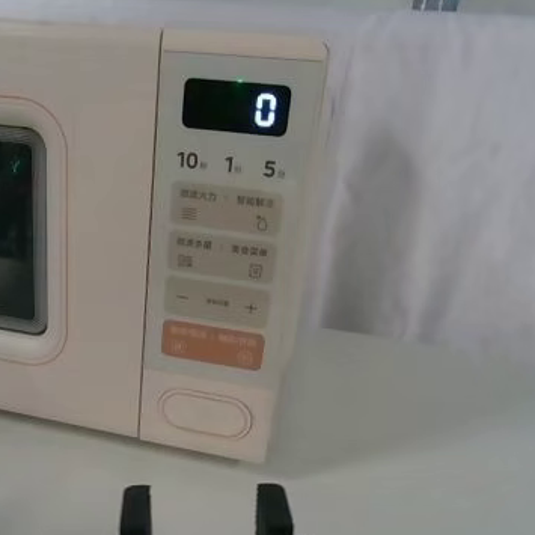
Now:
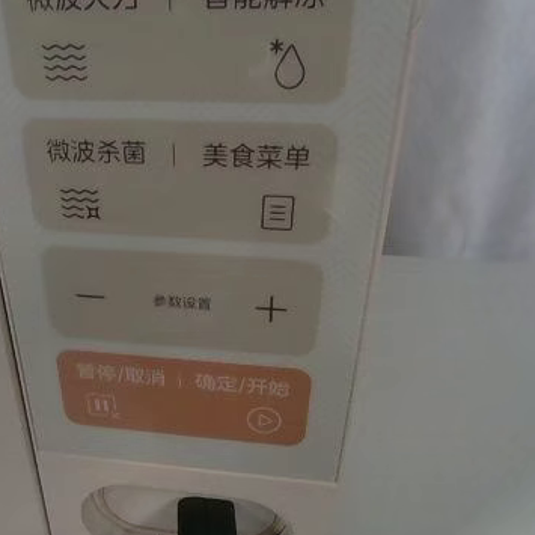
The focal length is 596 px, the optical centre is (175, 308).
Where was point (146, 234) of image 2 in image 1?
[207, 274]
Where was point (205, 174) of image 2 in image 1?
[231, 255]
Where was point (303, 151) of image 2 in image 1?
[265, 250]
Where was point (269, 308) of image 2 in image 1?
[250, 307]
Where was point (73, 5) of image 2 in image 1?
[194, 196]
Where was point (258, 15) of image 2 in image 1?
[253, 207]
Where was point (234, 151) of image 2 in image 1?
[242, 248]
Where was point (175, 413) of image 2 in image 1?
[208, 352]
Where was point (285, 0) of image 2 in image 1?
[261, 204]
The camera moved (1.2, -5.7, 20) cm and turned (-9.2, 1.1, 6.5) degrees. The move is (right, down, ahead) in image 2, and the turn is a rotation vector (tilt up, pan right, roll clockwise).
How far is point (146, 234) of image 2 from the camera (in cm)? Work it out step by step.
Same point in image 1: (207, 274)
Lens distortion: small
Corrected for the turn = (207, 274) rotated by (9.2, -1.1, -6.5) degrees = (186, 174)
Shift in y = 174 - 234 = -60 px
Pixels from centre = 174 - 308 = -134 px
Depth = (focal length * move down - pixels from centre * move ahead) / shift = (596 * (-5.7) - (-134) * 20) / (-60) = (-3397.2 - (-2680)) / (-60) = -717.2 / (-60) = 12.0 cm
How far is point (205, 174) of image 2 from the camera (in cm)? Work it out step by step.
Same point in image 1: (231, 255)
Lens distortion: small
Corrected for the turn = (231, 255) rotated by (9.2, -1.1, -6.5) degrees = (209, 151)
Shift in y = 151 - 174 = -23 px
Pixels from centre = 151 - 308 = -157 px
Depth = (focal length * move down - pixels from centre * move ahead) / shift = (596 * (-5.7) - (-157) * 20) / (-23) = (-3397.2 - (-3140)) / (-23) = -257.2 / (-23) = 11.2 cm
